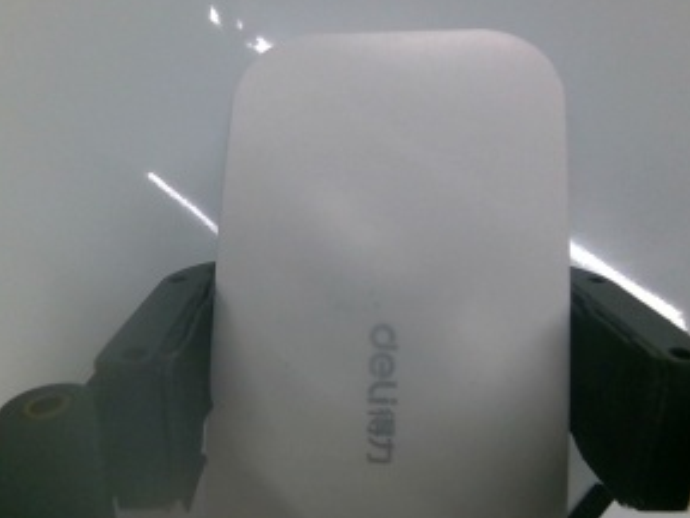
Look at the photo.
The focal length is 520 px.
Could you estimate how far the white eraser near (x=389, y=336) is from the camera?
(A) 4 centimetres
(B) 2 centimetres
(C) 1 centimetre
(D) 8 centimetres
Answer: (D)
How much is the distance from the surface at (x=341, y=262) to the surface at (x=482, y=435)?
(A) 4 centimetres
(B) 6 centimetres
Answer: (A)
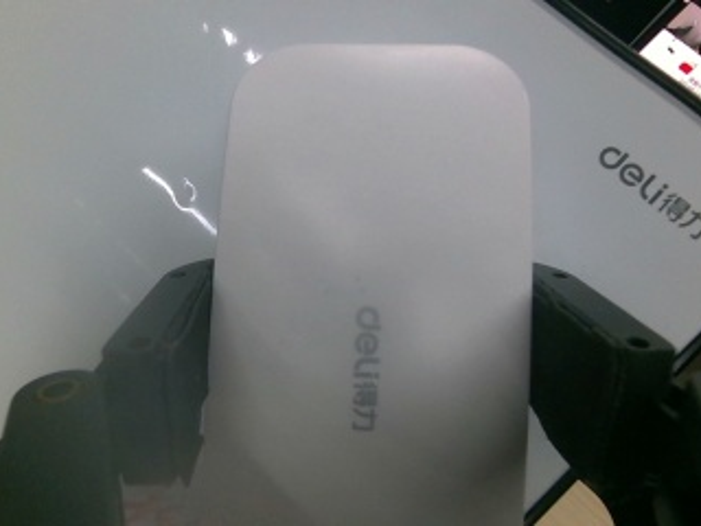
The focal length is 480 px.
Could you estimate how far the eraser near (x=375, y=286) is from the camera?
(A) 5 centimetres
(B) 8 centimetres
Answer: (B)
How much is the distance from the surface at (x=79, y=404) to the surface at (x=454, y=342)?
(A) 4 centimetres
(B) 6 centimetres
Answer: (B)
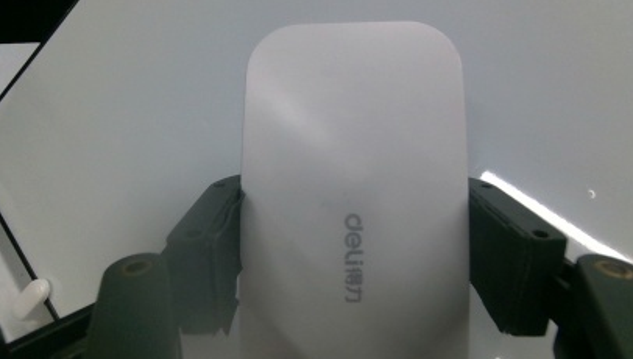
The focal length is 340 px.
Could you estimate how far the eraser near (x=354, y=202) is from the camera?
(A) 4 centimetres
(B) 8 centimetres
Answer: (B)
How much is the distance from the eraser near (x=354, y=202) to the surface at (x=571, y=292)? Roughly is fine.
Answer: 5 centimetres
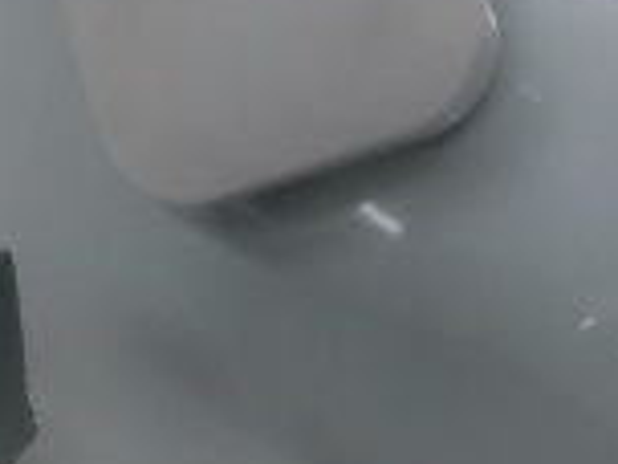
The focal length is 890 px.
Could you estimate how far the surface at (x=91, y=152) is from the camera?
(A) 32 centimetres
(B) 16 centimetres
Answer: (B)
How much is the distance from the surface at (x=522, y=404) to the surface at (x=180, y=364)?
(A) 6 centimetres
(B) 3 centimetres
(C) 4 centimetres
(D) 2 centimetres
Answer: (A)
